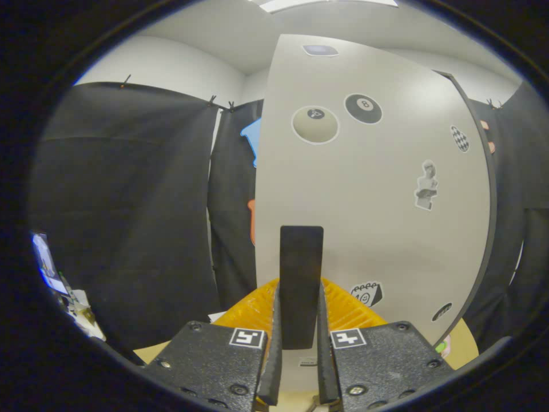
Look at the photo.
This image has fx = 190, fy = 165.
Measured from the camera, pixel (397, 92) is 158 millimeters away.
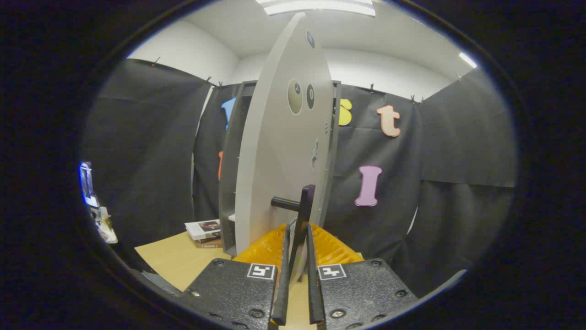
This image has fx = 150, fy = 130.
Measured from the camera, pixel (244, 68) is 1366 millimeters away.
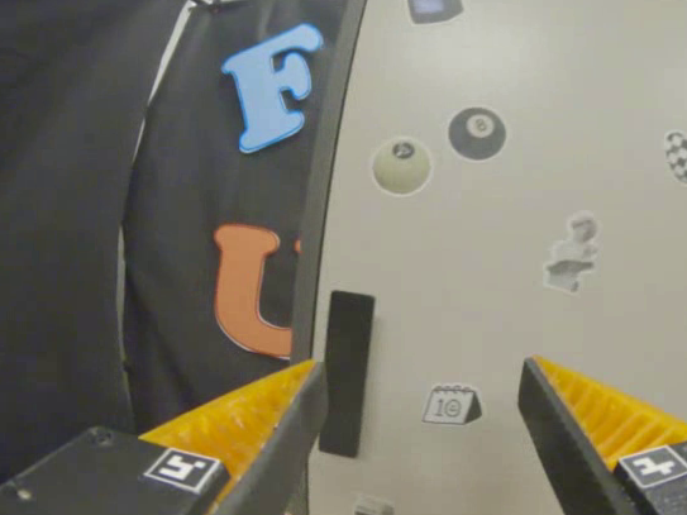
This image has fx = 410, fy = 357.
Measured from the camera, the black vertical handle at (348, 373) is 293 millimeters away.
